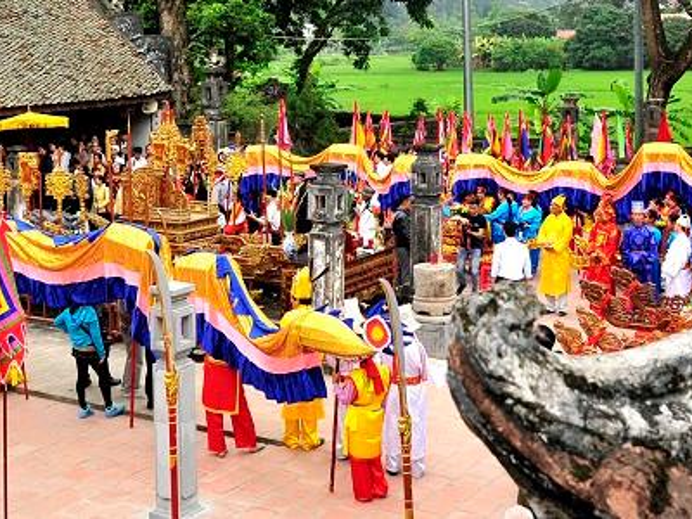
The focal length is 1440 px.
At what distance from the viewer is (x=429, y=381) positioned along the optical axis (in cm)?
1423

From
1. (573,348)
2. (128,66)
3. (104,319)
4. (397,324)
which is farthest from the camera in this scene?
(128,66)

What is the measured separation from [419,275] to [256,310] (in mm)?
4819

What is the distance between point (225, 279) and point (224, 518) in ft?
6.59

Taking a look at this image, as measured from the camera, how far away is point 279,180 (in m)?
22.7

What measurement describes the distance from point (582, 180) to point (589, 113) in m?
18.1

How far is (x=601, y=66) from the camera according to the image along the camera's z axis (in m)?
62.8

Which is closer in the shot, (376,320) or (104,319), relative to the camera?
(376,320)

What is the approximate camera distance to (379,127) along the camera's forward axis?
33098mm

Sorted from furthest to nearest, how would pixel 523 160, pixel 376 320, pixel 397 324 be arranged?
pixel 523 160
pixel 376 320
pixel 397 324

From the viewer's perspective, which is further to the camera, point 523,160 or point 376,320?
point 523,160

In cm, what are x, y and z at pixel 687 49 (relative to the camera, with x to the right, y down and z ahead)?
(733, -452, 3167)

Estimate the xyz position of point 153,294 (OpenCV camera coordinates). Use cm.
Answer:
(-154, 28, 1145)

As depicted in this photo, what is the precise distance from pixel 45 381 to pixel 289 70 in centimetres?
2804

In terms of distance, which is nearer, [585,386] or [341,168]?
[585,386]

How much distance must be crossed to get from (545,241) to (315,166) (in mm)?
3177

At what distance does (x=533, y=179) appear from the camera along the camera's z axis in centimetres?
2128

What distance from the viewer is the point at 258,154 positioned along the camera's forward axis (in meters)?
23.1

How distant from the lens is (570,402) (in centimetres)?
350

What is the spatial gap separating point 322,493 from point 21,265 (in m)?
3.95

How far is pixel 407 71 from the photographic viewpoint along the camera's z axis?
77.4 meters

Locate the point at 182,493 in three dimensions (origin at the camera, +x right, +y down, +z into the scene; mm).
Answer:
(-1276, 1832, 11192)

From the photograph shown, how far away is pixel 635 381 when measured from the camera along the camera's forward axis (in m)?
3.58
